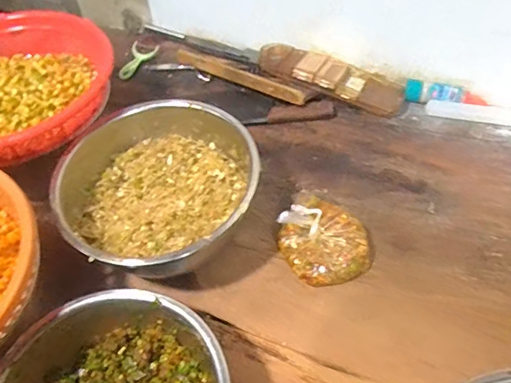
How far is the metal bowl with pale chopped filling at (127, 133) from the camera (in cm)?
65.4
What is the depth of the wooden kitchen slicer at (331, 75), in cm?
86.3
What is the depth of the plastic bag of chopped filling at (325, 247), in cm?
63.9
